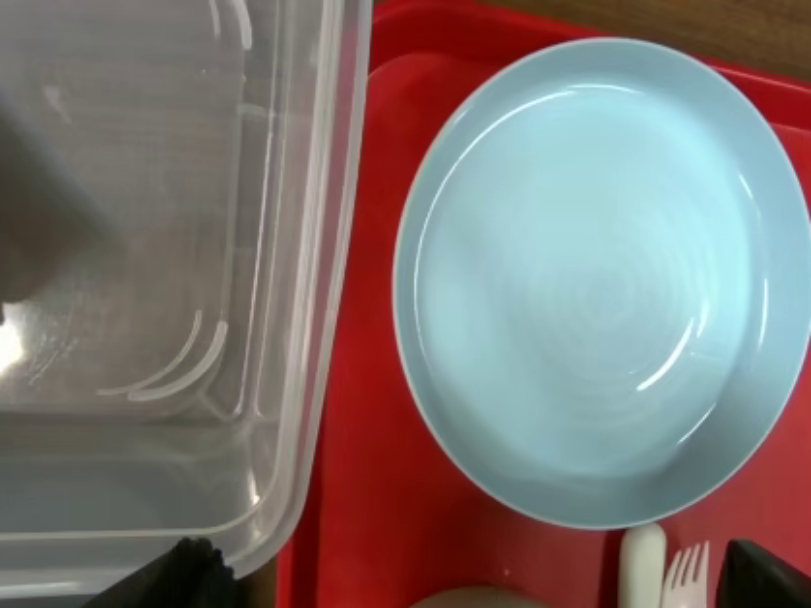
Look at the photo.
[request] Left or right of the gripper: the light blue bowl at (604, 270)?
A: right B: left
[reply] A
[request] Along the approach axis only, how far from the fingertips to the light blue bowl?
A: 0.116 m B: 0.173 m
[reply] B
